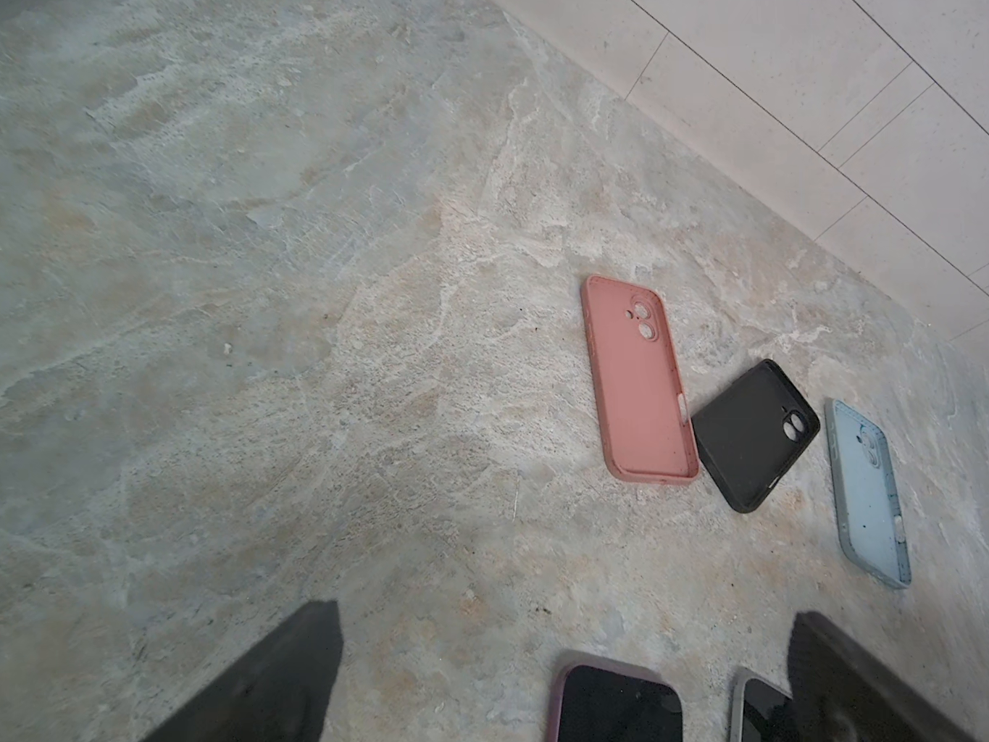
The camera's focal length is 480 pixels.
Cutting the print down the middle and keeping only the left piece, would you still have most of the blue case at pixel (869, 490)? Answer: no
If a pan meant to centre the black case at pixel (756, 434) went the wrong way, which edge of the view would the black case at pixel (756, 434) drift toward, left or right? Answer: right
